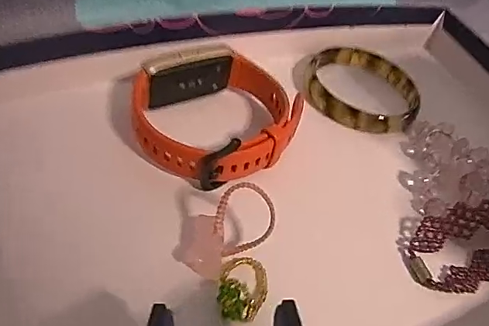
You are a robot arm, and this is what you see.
Determine the physical width of the orange watch.
A) 6.7 cm
B) 3.5 cm
A) 6.7 cm
